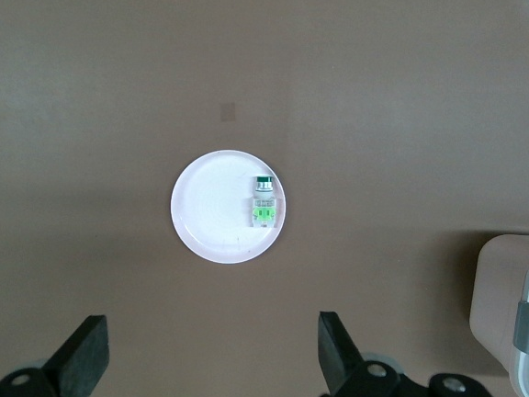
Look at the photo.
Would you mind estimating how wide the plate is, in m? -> 0.184 m
